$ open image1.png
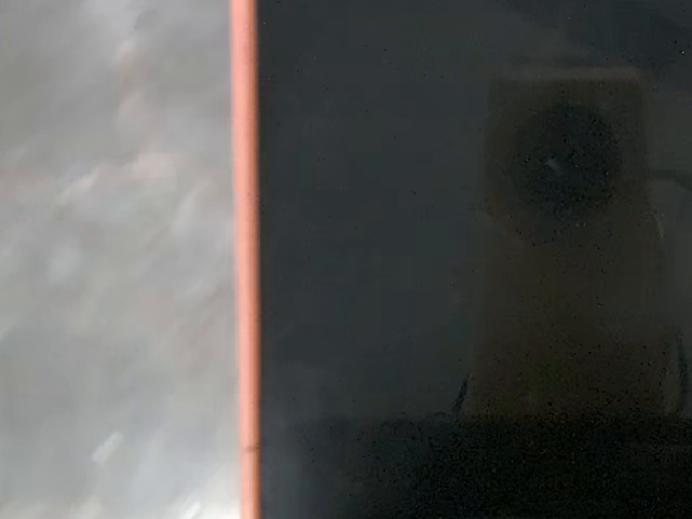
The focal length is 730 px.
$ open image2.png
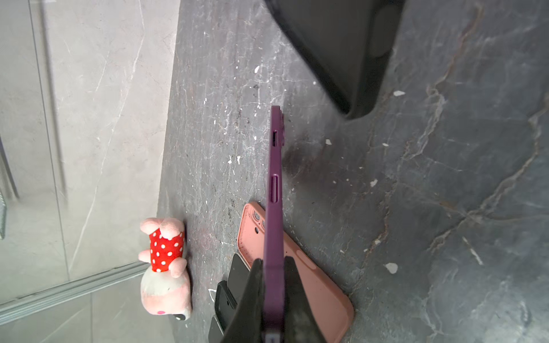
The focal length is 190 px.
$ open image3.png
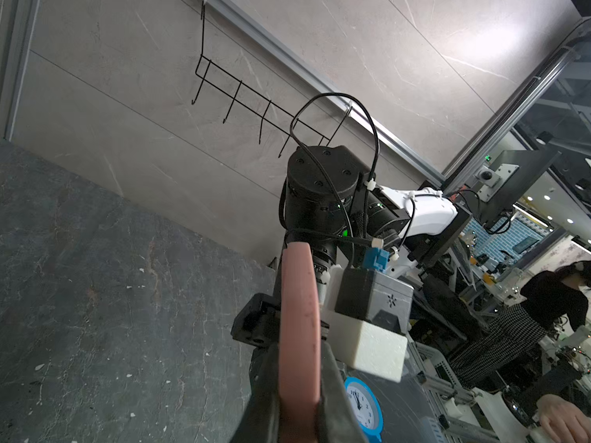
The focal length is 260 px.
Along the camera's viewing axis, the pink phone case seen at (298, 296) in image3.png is 8 centimetres out.
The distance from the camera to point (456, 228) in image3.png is 44 centimetres.
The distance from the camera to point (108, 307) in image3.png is 45 centimetres.
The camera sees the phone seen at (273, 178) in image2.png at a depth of 12 centimetres.
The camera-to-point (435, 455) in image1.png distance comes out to 9 centimetres.
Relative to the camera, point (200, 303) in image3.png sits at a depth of 56 centimetres.
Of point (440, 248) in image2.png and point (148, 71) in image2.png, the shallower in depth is point (440, 248) in image2.png.
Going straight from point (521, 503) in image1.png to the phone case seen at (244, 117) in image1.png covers 6 centimetres.
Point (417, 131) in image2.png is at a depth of 12 centimetres.
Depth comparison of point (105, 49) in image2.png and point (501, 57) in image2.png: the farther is point (105, 49) in image2.png.
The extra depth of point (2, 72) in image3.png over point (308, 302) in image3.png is 46 centimetres.
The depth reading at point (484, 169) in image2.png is 10 centimetres.
